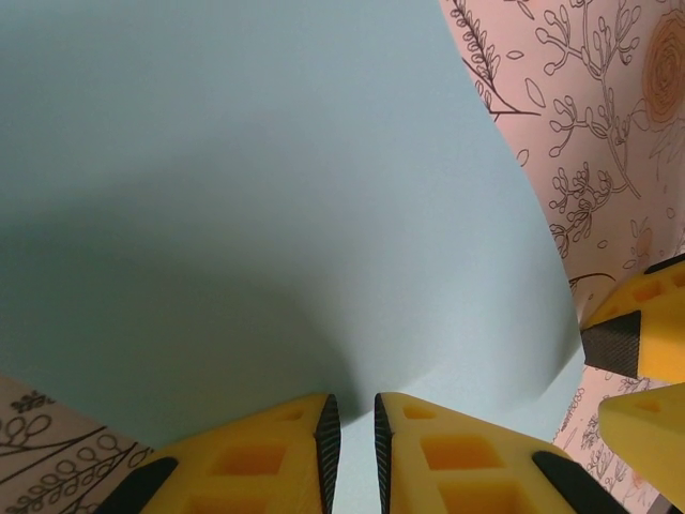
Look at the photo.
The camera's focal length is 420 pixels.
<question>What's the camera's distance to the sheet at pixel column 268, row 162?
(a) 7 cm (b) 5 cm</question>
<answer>(a) 7 cm</answer>
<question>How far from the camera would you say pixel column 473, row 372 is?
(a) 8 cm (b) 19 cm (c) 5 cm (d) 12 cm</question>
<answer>(d) 12 cm</answer>
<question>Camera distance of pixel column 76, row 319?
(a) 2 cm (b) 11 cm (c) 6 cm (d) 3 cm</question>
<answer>(c) 6 cm</answer>
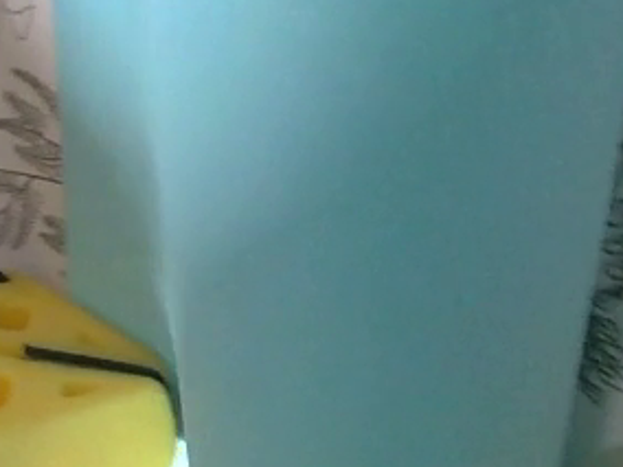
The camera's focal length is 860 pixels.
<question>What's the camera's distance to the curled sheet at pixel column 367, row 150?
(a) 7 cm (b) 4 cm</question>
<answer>(a) 7 cm</answer>
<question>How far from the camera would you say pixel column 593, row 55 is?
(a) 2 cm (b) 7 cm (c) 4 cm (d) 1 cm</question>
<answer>(b) 7 cm</answer>
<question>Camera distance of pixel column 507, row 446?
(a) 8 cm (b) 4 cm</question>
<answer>(a) 8 cm</answer>
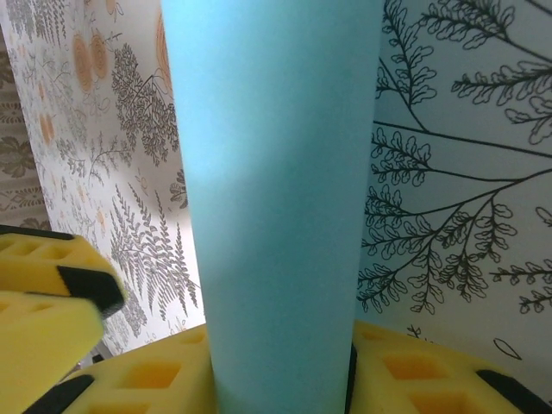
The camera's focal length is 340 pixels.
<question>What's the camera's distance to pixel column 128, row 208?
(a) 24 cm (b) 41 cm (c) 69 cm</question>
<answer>(a) 24 cm</answer>
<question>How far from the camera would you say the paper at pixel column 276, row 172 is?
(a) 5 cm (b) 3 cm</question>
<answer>(a) 5 cm</answer>
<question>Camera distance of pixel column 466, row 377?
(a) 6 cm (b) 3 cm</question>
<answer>(a) 6 cm</answer>
